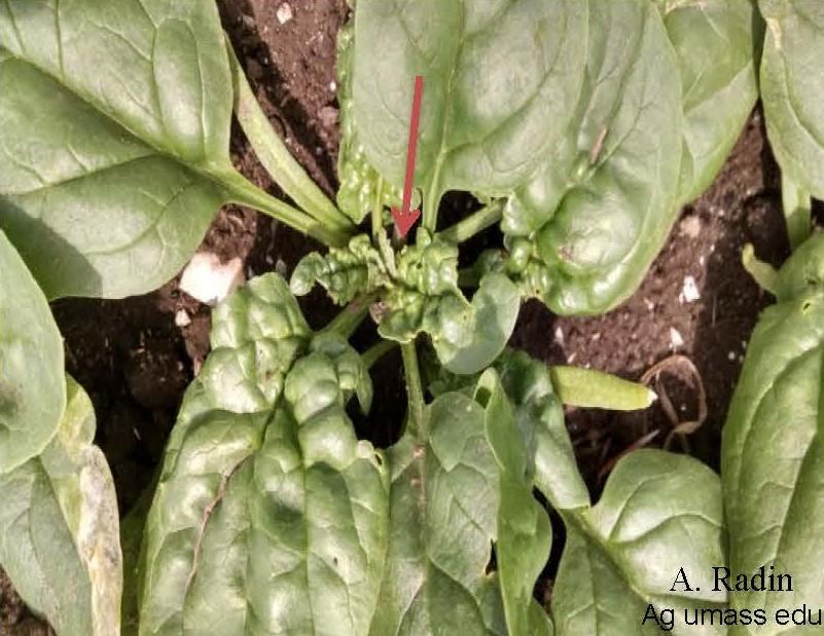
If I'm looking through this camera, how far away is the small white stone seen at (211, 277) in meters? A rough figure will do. I'd say 0.46 m.
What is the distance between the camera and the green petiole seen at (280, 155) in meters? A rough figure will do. The camera is 0.44 m from the green petiole seen at (280, 155).
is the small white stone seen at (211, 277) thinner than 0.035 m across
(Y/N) Y
